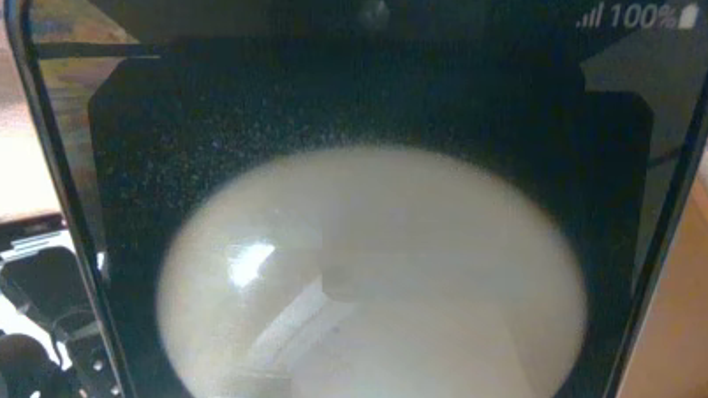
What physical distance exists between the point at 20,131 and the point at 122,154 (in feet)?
1.349

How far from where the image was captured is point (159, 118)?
0.212 feet

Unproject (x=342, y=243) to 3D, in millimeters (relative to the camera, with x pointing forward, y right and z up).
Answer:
(69, -1, -6)

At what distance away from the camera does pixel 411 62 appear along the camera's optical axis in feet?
0.201

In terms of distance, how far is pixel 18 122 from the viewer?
0.402 metres

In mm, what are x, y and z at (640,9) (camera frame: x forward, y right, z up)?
(57, 29, 19)

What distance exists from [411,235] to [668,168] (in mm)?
30

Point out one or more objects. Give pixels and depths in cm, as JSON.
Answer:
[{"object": "phone", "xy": [379, 279], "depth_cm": 7.1}]

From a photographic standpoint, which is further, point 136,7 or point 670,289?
point 670,289

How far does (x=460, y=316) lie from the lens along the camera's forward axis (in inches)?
2.86

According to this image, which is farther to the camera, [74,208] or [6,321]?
[6,321]

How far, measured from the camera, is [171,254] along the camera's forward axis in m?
0.071

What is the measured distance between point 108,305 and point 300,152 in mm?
34

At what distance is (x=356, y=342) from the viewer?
75 millimetres

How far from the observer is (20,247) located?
606mm

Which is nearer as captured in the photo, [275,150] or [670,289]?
[275,150]

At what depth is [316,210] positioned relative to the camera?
0.068 m

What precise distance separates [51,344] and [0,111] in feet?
0.811
